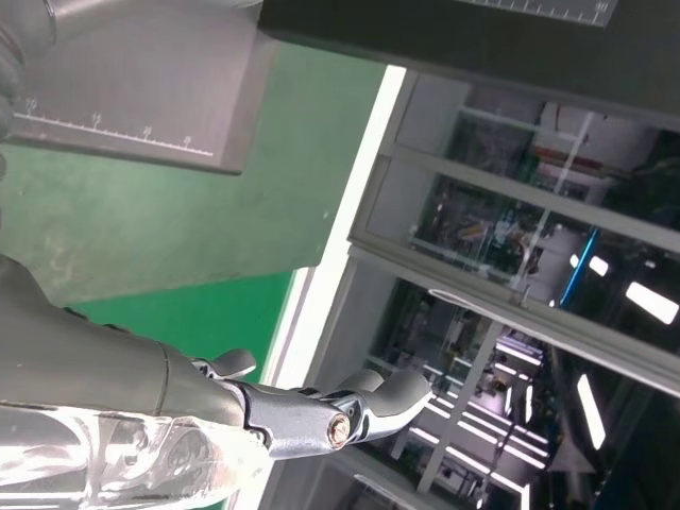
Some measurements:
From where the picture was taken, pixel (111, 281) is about 48 centimeters away.
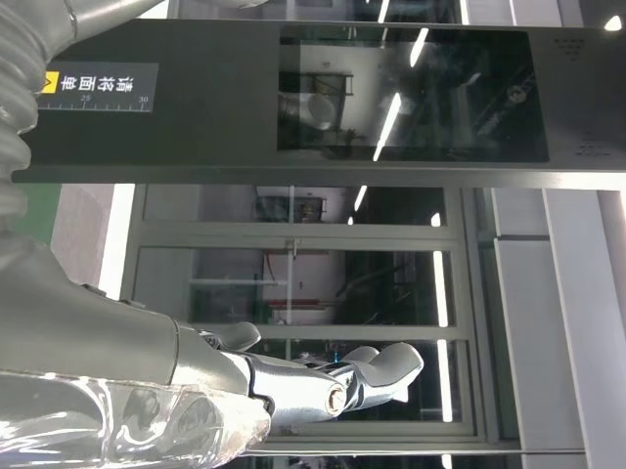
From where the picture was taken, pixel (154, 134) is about 37 centimeters away.
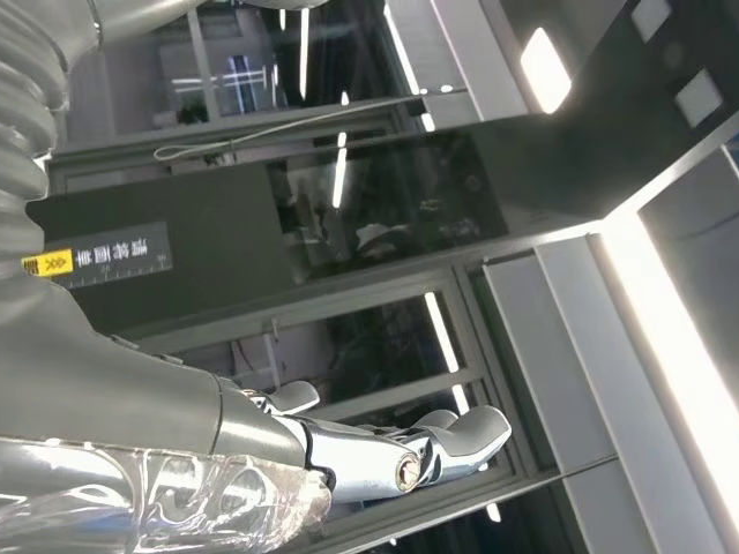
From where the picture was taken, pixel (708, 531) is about 251 centimeters away.
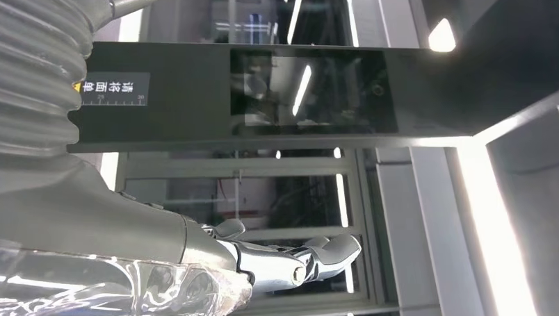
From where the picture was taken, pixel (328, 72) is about 46 centimeters away.
